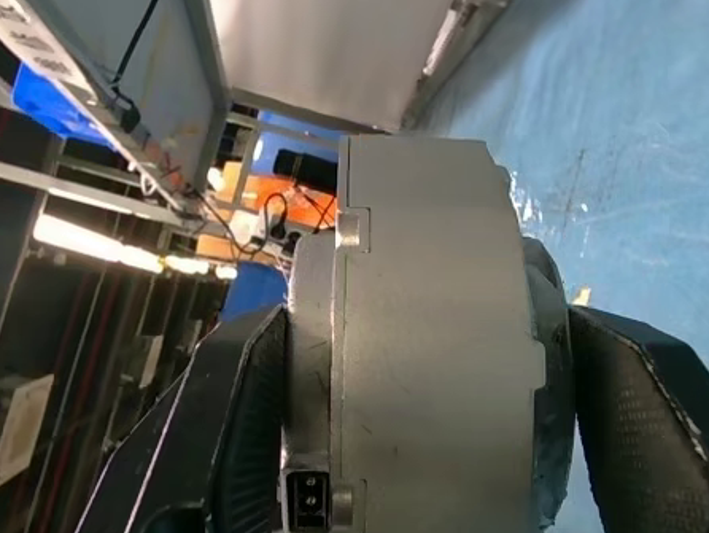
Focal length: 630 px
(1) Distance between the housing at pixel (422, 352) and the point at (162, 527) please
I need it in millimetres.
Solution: approx 38 millimetres
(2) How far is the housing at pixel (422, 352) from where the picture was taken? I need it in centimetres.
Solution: I'd estimate 8.2 centimetres.
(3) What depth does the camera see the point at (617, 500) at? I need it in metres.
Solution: About 0.081 metres from the camera.
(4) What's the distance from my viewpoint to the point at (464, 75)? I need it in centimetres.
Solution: Somewhere near 75.5 centimetres.
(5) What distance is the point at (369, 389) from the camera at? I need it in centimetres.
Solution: About 8.1 centimetres from the camera.
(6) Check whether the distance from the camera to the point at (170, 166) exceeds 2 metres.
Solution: nope
